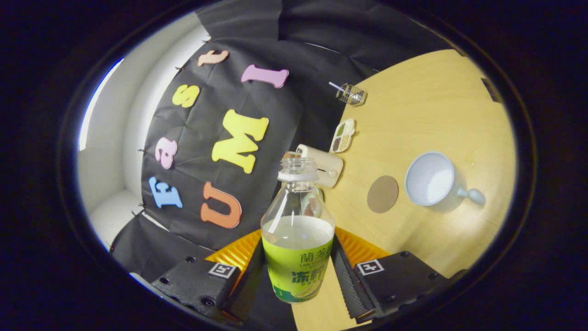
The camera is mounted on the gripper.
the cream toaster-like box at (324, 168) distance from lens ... 0.503 m
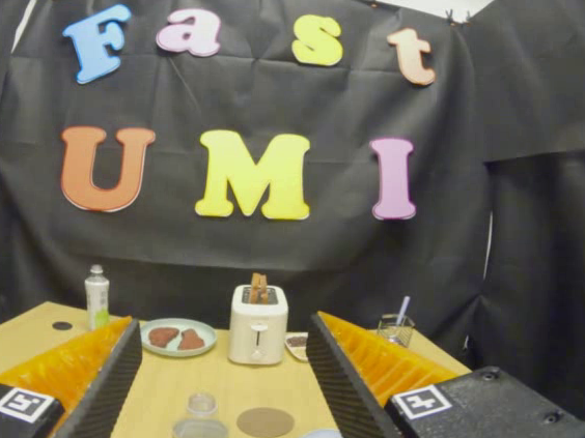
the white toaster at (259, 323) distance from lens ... 0.659 m
